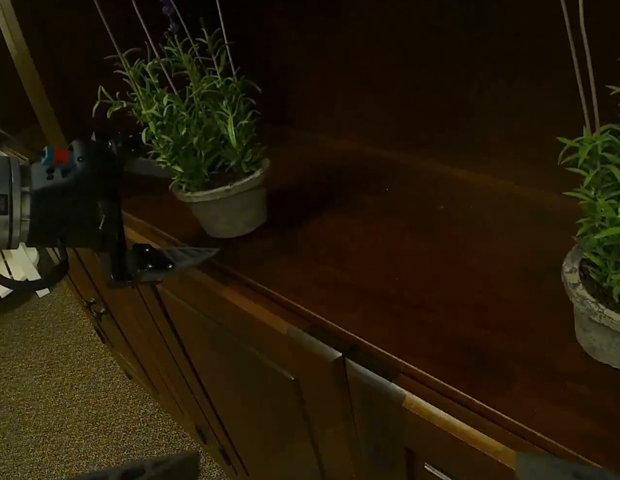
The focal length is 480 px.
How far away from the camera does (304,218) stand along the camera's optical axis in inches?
20.52

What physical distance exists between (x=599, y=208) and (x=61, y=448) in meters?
1.447

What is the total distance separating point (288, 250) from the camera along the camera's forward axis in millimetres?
471

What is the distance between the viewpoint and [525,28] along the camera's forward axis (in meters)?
0.432

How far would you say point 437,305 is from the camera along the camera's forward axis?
369 millimetres

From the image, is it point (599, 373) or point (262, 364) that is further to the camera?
point (262, 364)

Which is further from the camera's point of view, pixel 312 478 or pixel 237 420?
pixel 237 420

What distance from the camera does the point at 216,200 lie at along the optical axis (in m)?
0.468

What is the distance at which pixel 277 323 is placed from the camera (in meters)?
0.403

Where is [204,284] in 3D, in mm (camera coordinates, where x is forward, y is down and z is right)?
(474, 41, -105)

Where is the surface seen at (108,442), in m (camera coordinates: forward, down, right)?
(1.233, 0.538, -0.564)

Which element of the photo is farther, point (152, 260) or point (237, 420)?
point (237, 420)

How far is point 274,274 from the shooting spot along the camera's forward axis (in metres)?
0.444

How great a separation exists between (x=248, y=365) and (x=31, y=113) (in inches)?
34.12

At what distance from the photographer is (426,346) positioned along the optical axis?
333 millimetres

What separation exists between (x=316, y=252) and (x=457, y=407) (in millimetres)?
218

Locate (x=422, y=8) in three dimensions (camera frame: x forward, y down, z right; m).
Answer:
(0.499, -0.241, 0.113)

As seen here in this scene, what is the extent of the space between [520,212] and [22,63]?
568 millimetres

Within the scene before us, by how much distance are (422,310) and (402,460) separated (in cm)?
12.5

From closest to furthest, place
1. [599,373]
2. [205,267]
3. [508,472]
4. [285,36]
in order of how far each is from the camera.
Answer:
[508,472]
[599,373]
[205,267]
[285,36]

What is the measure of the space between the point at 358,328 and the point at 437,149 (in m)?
0.293

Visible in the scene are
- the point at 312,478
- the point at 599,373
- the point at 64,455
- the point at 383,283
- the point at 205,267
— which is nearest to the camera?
the point at 599,373

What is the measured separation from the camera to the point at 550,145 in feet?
1.515
